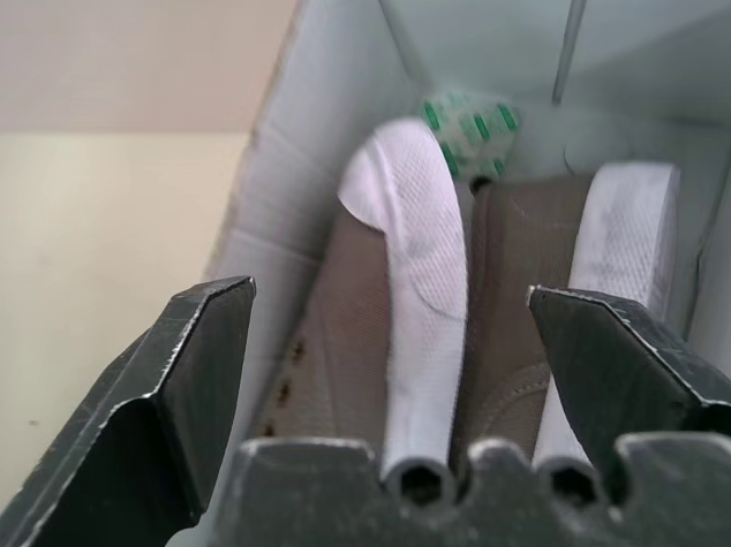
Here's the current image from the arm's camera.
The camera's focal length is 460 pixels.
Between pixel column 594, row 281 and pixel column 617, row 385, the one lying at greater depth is pixel column 594, row 281.
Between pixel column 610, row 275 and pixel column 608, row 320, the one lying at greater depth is pixel column 610, row 275.
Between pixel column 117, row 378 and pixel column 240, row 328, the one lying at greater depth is pixel column 240, row 328.
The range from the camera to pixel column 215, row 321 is 3.0 inches.
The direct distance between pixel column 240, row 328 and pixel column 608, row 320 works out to 2.6 inches.
